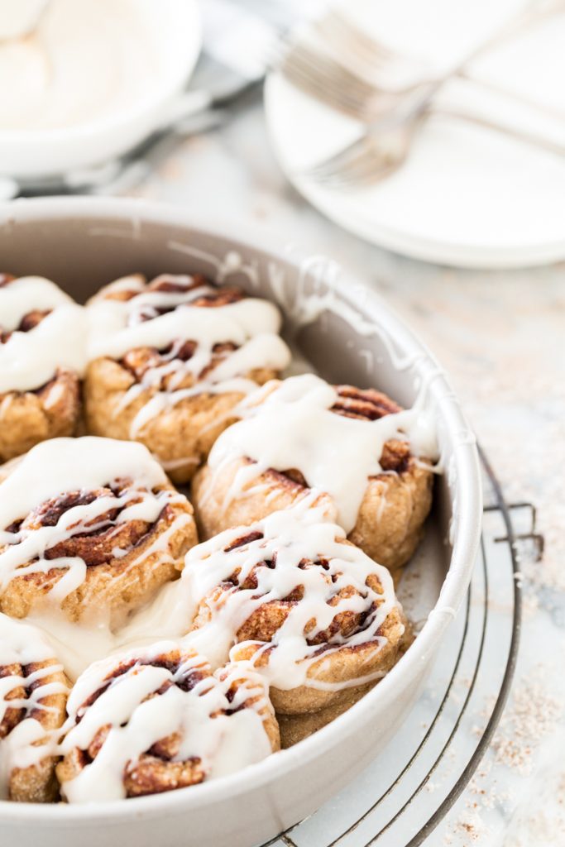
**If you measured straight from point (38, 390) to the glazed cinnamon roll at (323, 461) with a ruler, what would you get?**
9.8 centimeters.

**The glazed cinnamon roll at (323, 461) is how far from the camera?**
46.9 centimeters.

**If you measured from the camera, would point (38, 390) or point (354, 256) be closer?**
Point (38, 390).

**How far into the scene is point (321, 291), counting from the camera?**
51.5 centimeters.

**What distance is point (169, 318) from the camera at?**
50.2 centimeters.

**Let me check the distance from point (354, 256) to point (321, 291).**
10.2 centimeters.

